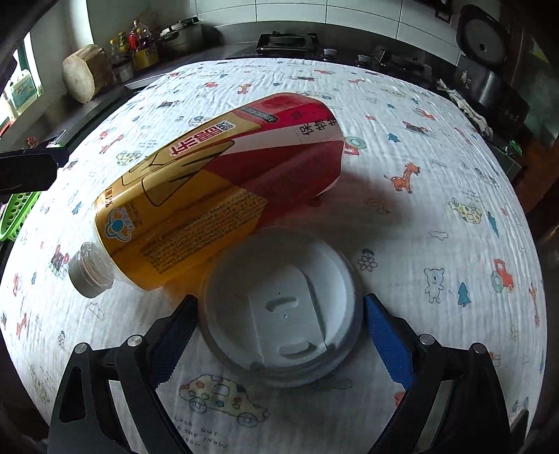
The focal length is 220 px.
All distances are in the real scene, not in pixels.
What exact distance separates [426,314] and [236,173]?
0.138 m

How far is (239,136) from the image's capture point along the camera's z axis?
0.090 meters

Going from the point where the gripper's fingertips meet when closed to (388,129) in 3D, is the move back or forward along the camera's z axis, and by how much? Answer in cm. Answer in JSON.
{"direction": "forward", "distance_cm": 8.2}

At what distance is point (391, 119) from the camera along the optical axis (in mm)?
226

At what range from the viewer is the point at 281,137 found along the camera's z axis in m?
0.095

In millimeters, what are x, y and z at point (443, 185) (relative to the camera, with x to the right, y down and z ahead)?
(165, -52, 164)

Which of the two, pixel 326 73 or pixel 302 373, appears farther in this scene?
pixel 326 73

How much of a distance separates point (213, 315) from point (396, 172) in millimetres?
187

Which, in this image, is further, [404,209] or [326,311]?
[404,209]

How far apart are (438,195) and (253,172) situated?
17.3 centimetres

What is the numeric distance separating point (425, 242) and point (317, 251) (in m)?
0.091

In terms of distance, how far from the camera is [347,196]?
0.155 m

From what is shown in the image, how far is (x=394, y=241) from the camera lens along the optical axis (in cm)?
13.5

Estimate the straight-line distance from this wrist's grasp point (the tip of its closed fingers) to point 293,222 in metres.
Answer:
0.049

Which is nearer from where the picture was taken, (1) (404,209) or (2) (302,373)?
(2) (302,373)

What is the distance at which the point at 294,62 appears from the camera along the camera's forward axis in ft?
1.245

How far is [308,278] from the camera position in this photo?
10.6 cm

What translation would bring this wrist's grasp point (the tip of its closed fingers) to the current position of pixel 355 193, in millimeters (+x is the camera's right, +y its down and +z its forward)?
(58, -71, 27)

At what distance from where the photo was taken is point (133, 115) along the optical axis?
0.270m

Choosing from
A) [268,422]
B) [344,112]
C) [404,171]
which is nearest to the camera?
[268,422]

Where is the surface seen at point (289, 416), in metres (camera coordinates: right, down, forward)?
(0.006, 0.093, 0.084)

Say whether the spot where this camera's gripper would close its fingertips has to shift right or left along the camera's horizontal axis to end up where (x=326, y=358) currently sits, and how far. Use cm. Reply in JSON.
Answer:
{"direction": "right", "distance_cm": 2.1}

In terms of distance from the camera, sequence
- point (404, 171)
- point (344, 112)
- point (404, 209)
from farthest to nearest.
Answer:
point (344, 112) > point (404, 171) > point (404, 209)

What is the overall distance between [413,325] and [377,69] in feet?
2.350

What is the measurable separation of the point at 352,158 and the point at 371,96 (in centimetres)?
19.6

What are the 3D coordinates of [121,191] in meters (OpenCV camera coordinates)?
(-0.072, -0.021, 0.078)

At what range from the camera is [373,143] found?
0.635 feet
